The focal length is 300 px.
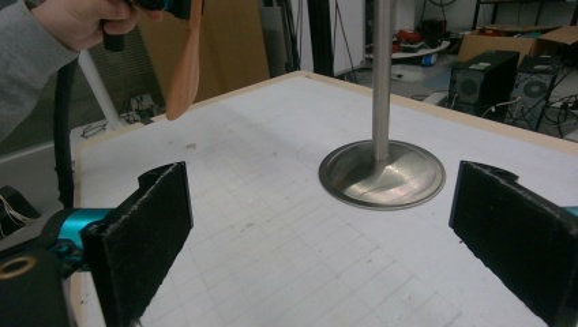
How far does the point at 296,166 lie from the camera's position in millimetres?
398

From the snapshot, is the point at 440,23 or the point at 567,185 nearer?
the point at 567,185

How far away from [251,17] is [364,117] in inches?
66.71

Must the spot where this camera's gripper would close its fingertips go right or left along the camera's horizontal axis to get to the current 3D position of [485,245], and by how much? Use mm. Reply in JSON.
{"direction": "right", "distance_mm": 44}

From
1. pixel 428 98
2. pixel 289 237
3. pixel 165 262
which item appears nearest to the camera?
pixel 165 262

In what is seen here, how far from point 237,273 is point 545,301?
0.23m

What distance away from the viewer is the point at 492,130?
40.5 cm

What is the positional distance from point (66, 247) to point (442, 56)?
3.42 meters

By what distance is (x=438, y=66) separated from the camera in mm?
2692

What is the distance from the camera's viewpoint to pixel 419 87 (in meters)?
2.30

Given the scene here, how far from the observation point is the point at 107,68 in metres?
2.36

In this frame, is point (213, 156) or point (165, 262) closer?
point (165, 262)

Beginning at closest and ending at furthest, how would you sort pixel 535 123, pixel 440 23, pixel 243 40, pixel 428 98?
1. pixel 535 123
2. pixel 428 98
3. pixel 243 40
4. pixel 440 23

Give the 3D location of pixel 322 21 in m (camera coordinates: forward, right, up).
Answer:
(1.439, 0.164, 0.692)

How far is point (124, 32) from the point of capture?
1.123 ft

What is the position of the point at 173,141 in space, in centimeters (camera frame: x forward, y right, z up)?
(52.8, -20.5, 3.9)

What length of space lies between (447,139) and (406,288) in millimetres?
249

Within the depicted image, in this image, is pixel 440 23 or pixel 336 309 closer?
pixel 336 309

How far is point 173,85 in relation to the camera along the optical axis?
0.36 meters

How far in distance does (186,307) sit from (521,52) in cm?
257.6

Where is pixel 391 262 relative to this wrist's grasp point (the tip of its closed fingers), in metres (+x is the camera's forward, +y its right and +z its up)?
(0.137, 0.078, -0.077)

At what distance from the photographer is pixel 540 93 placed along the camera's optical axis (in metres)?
1.37

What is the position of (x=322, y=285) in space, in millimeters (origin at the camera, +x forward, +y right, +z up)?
(241, 27, -100)

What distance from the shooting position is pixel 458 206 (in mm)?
88

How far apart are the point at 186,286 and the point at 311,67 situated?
155.5 centimetres

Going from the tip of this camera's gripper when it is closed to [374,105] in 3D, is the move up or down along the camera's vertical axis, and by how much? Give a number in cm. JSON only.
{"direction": "up", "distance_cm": 6.8}

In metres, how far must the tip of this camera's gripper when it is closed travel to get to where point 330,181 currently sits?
0.24
